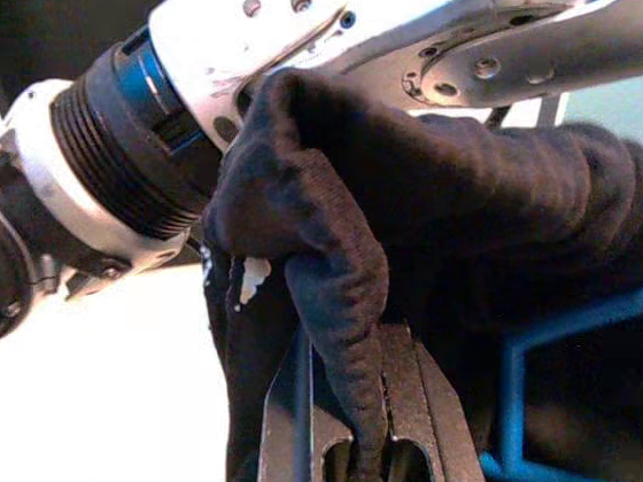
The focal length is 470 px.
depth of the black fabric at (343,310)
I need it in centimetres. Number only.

6.8

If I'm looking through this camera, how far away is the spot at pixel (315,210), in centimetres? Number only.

6.6

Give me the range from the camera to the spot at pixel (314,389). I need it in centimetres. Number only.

7.1

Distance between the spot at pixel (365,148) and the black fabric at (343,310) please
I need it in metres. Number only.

0.025

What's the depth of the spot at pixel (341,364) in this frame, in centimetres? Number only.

6.8

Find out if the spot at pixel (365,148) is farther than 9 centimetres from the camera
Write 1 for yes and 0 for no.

0

